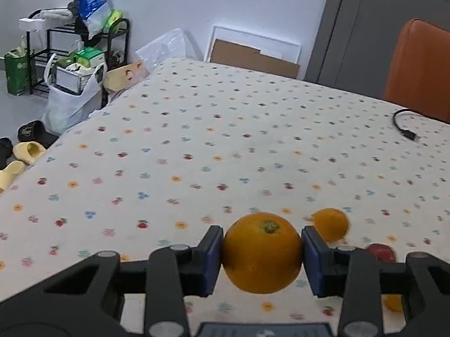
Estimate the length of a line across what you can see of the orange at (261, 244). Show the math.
Real span ≈ 3.5 cm
Opposite edges: (261, 212), (261, 293)
Span in pixels = 293 - 212 = 81 px
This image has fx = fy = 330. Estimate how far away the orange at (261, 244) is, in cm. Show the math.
Distance = focal length * real span / span in pixels = 330 * 3.5 / 81 = 14.3 cm
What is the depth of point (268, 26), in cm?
161.0
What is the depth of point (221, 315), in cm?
16.6
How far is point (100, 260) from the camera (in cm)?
9.0
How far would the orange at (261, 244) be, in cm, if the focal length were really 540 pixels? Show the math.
Distance = focal length * real span / span in pixels = 540 * 3.5 / 81 = 23.3 cm
